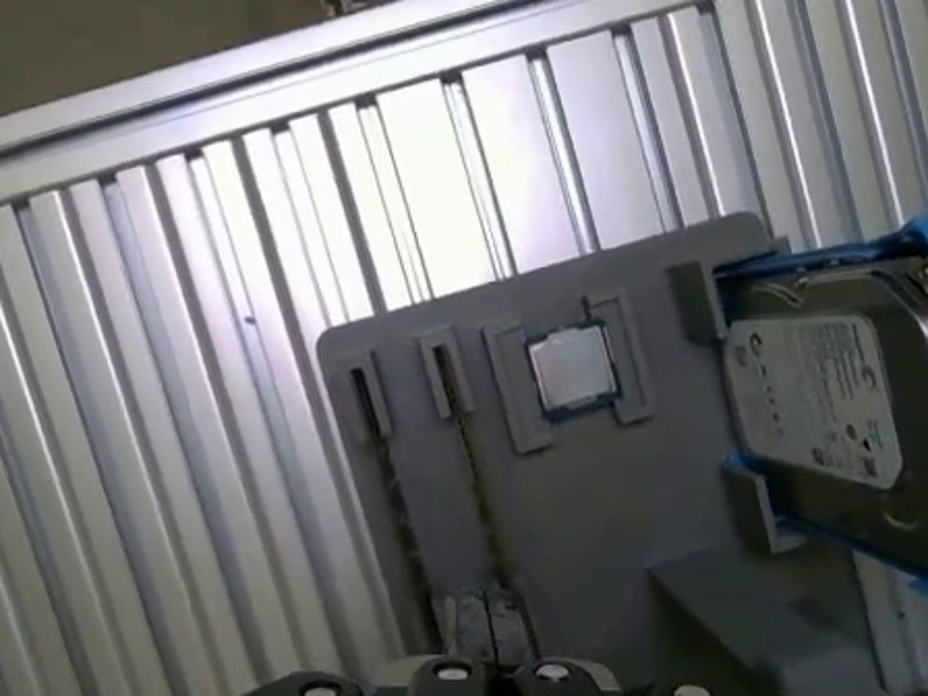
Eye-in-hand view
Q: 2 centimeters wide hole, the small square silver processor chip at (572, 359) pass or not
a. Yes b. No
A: b
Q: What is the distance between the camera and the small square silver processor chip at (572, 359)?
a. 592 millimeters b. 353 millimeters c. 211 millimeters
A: b
